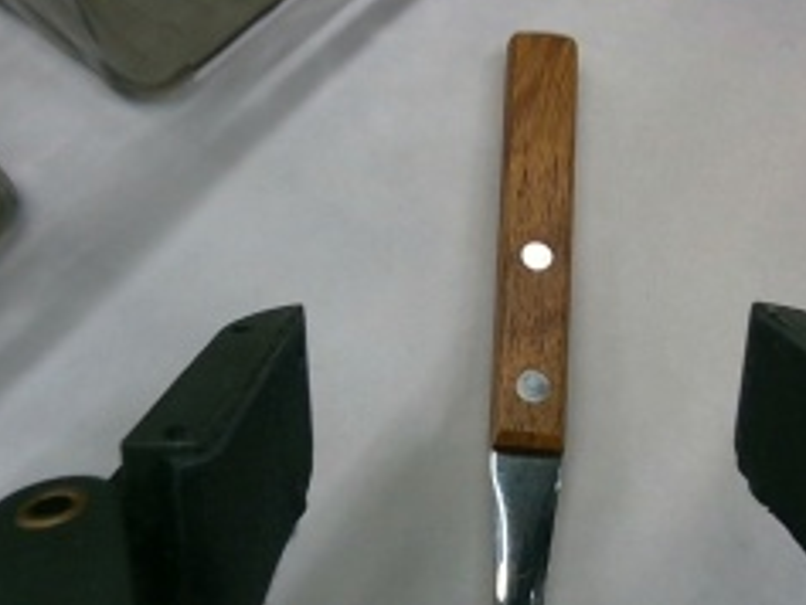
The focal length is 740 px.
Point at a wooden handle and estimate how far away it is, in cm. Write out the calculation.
Location: (532, 243)
Edges: (501, 242), (569, 245)
Span in pixels = √((569 − 501)² + (245 − 242)²) = 68 px
Physical span ≈ 1.3 cm
Depth = focal length × physical span ÷ span in pixels = 740 × 1.3 ÷ 68 = 14.1 cm
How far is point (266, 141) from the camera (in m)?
0.164
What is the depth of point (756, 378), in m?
0.095
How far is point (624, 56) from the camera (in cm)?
18.4
